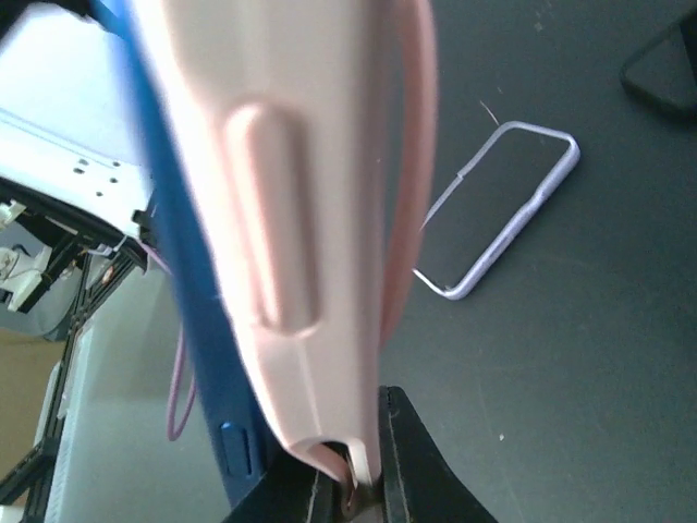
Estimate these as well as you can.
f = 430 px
Next: pixel column 98, row 404 or pixel column 664, row 28, which is closer to the camera?
Answer: It looks like pixel column 664, row 28 is nearer.
Where along the depth axis is pixel column 542, row 114, counting from the camera? No need to be exact.
Answer: About 0.35 m from the camera.
what depth is pixel column 597, row 57 at
No need to be exact.
Answer: About 0.34 m.
Estimate the camera's range to pixel column 546, row 355. No need to be exact.
Answer: Approximately 0.26 m.
What's the depth to pixel column 480, row 311? No need to be exact.
Answer: Around 0.31 m.
depth of pixel column 468, row 409
No need to be exact.
Answer: About 0.28 m.
Judging from the image, how far is pixel column 546, row 355 from pixel column 480, row 311? No need to be exact.
Answer: Looks like 0.06 m.
